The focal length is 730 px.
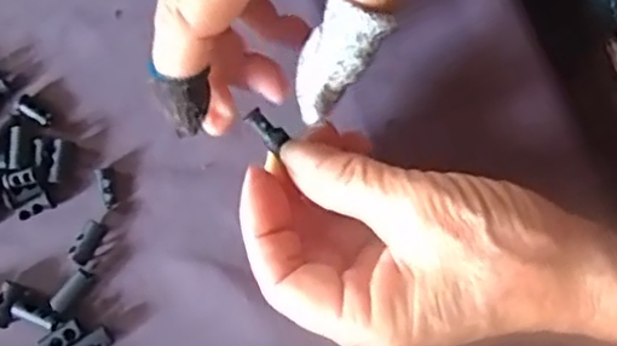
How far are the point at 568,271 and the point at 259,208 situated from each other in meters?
0.105

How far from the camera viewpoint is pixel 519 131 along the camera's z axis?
12.03 inches

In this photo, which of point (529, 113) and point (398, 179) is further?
point (529, 113)

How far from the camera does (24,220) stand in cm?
30.5

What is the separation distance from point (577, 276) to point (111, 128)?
0.195 m

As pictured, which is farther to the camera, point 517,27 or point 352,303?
point 517,27

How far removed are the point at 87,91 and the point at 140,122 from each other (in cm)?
2.8

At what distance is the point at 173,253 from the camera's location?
0.304 meters

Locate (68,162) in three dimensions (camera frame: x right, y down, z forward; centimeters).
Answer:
(-10.1, -0.4, 30.6)

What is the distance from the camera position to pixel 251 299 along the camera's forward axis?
302 mm

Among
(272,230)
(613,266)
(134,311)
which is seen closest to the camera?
(613,266)

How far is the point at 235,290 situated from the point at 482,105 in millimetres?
128

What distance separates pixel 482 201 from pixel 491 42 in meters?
0.102

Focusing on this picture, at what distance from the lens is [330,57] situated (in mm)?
245

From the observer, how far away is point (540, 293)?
232 mm

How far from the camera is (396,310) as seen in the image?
0.238m

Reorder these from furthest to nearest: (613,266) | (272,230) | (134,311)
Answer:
(134,311) > (272,230) > (613,266)

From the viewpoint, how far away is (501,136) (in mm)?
306

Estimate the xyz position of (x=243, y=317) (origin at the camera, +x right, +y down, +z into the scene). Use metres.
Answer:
(-0.026, 0.059, 0.300)

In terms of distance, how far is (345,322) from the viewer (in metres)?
0.241

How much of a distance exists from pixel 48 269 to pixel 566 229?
7.97 inches

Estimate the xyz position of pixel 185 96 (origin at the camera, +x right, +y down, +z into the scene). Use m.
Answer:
(-0.040, -0.025, 0.241)
